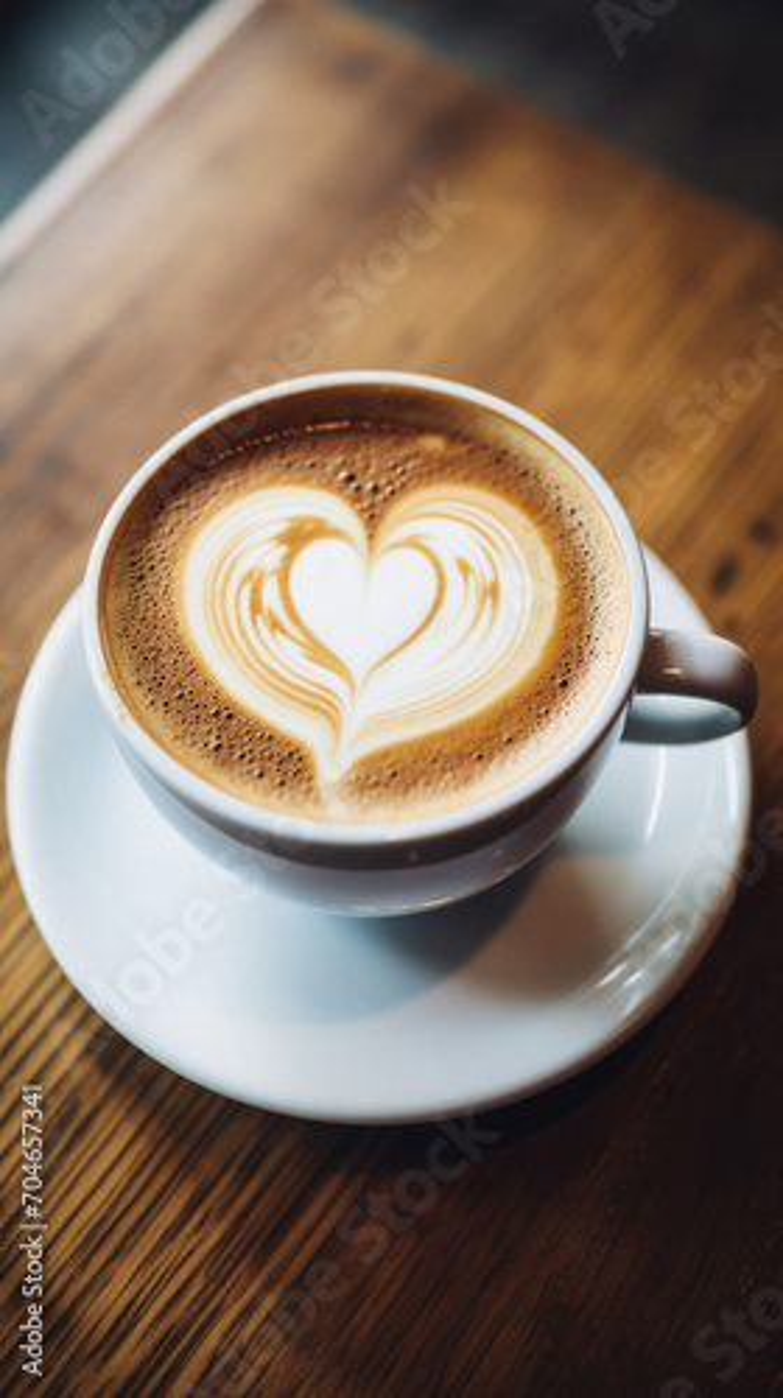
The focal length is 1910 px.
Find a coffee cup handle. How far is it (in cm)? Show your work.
Location: (692, 689)
Edge pixels: (627, 719), (753, 666)
Size in pixels = sqrt((753 - 627)^2 + (719 - 666)^2) = 137 px
Actual size ≈ 2.4 cm
Distance = focal length * actual size / size in pixels = 1910 * 2.4 / 137 = 33.5 cm
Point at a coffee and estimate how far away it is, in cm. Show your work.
Location: (364, 605)
Edge pixels: (102, 616), (622, 594)
Size in pixels = sqrt((622 - 102)^2 + (616 - 594)^2) = 520 px
Actual size ≈ 9.6 cm
Distance = focal length * actual size / size in pixels = 1910 * 9.6 / 520 = 35.3 cm
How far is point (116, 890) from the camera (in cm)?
35.7
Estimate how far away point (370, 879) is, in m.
0.32
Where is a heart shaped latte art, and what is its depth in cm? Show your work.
Location: (367, 613)
Edge pixels: (183, 616), (555, 605)
Size in pixels = sqrt((555 - 183)^2 + (616 - 605)^2) = 372 px
Actual size ≈ 6.9 cm
Distance = focal length * actual size / size in pixels = 1910 * 6.9 / 372 = 35.4 cm
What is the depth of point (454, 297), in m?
0.44
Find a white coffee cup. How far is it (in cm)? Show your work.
Location: (471, 826)
Edge pixels: (135, 770), (756, 686)
Size in pixels = sqrt((756 - 135)^2 + (770 - 686)^2) = 627 px
Actual size ≈ 10.7 cm
Distance = focal length * actual size / size in pixels = 1910 * 10.7 / 627 = 32.6 cm
